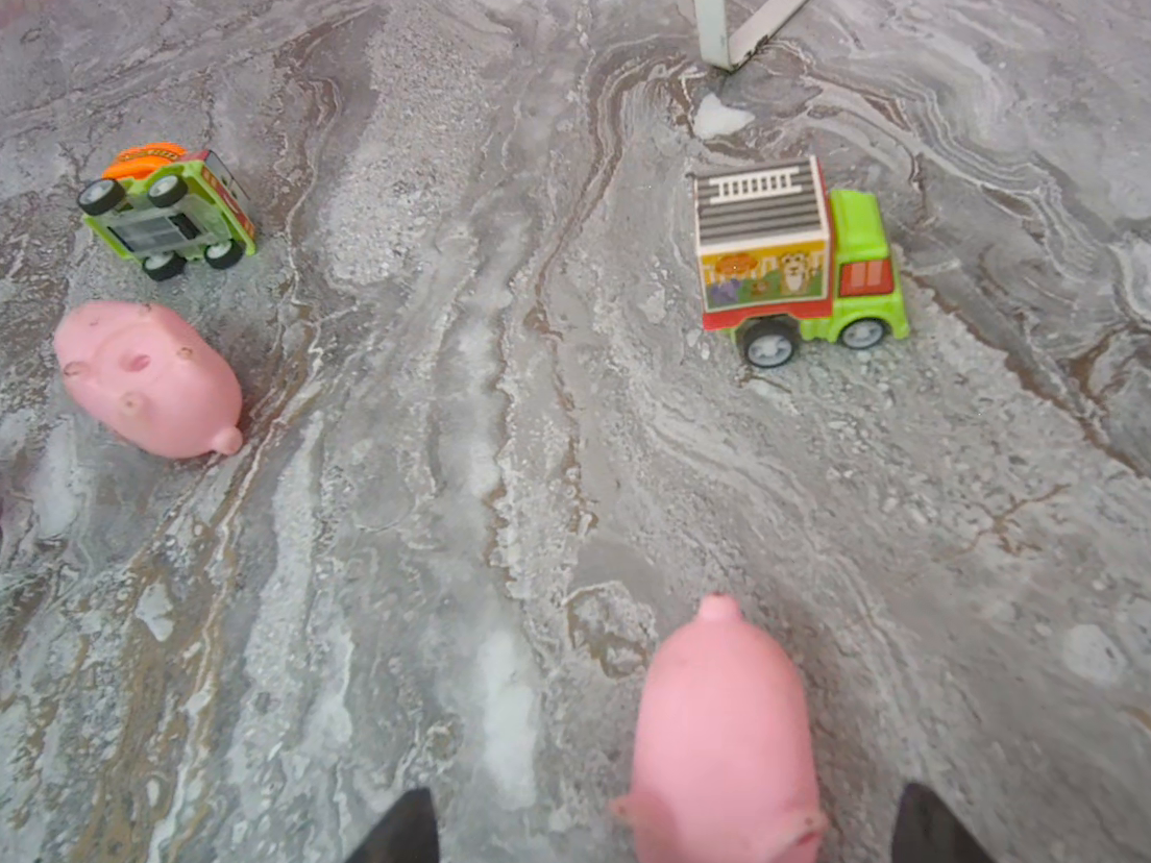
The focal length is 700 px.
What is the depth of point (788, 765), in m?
0.107
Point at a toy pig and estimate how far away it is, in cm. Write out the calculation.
Location: (720, 808)
Endpoints: (633, 748), (818, 799)
Size in pixels = sqrt((818 - 633)^2 + (799 - 748)^2) = 192 px
True size: about 3.0 cm
Depth = focal length * true size / size in pixels = 700 * 3.0 / 192 = 10.9 cm
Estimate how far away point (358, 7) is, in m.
0.312
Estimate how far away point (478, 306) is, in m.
0.206
